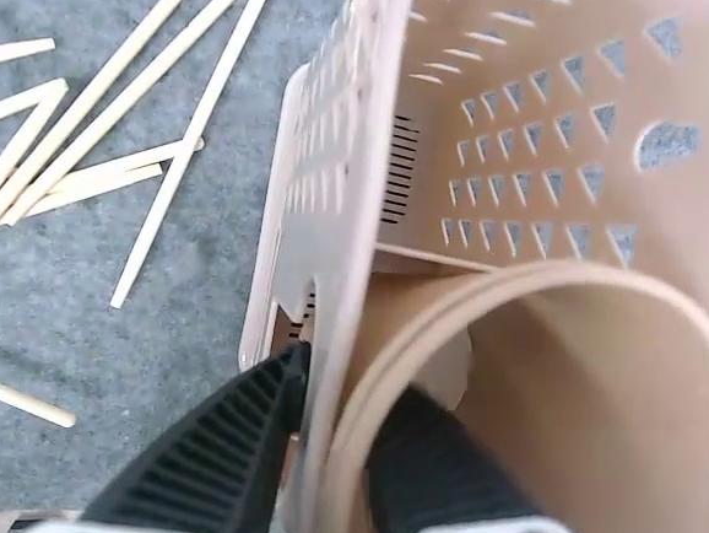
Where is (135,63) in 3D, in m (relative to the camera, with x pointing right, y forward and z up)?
(-0.088, 0.225, 0.081)

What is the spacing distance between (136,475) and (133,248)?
15.8 centimetres

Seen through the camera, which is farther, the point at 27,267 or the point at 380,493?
the point at 27,267

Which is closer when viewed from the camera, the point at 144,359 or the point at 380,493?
the point at 380,493

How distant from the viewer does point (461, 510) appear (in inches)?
3.31

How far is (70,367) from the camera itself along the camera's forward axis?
0.23 metres

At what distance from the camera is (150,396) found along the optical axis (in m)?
0.24

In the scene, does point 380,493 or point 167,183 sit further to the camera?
point 167,183

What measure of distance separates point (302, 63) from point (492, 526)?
20.5cm

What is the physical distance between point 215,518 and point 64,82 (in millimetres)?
200

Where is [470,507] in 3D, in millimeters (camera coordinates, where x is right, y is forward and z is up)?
(18, 84, -37)

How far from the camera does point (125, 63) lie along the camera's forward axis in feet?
0.73

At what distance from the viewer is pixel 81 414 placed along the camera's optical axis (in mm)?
231

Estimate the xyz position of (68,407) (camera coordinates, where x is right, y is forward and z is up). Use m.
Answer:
(-0.118, 0.230, -0.058)

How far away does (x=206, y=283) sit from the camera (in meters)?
0.24

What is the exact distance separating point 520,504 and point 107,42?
225 millimetres

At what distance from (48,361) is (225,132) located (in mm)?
119

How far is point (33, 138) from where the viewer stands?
8.66 inches

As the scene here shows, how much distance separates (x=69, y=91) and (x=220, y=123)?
59 millimetres

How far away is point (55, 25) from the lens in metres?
0.22

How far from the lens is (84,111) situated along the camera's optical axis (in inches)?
8.72
